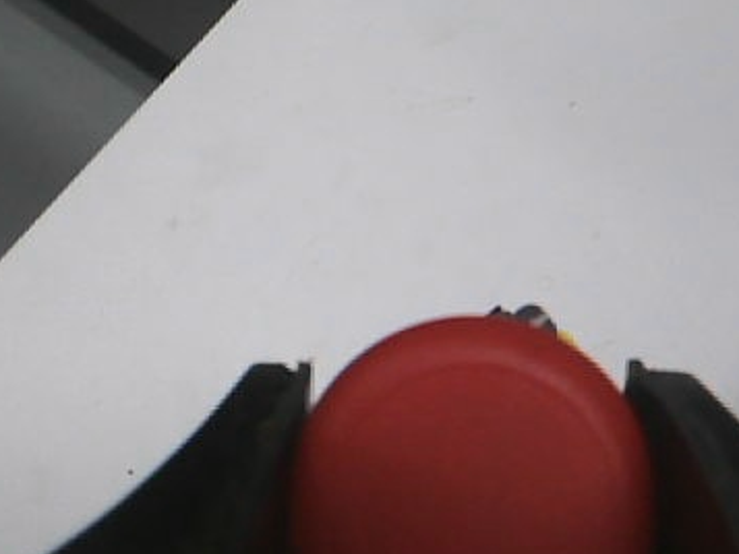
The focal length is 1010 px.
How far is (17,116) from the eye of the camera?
114.5 centimetres

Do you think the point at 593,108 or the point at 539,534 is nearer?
the point at 539,534

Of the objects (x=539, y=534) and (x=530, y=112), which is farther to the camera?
(x=530, y=112)

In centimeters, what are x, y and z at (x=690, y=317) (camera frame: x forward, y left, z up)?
(34.3, -11.0, -1.4)

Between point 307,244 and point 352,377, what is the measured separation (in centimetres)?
23.4

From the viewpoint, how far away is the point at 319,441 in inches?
4.25

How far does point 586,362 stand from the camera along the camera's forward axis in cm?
11.0

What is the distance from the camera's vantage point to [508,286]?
343 millimetres

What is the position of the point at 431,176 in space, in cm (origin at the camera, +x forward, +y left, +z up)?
(35.2, -2.2, 3.5)

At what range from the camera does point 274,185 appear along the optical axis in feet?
1.140

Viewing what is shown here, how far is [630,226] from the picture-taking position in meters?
0.352

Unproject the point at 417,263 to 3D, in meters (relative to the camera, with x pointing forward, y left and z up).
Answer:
(0.343, -0.016, 0.005)

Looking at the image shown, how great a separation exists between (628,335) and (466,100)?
0.334 ft

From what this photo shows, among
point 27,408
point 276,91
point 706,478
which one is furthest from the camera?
point 276,91

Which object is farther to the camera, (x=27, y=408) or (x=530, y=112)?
(x=530, y=112)

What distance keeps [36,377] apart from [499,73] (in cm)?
18.6

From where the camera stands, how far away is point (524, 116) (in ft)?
1.188

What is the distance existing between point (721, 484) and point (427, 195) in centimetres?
26.4

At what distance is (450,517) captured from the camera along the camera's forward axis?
4.06 inches

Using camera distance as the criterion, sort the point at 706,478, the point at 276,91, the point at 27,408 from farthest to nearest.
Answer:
the point at 276,91 → the point at 27,408 → the point at 706,478

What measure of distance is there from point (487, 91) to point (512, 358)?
0.269 m

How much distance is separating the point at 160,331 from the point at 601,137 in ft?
0.548

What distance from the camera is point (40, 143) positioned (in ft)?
3.735
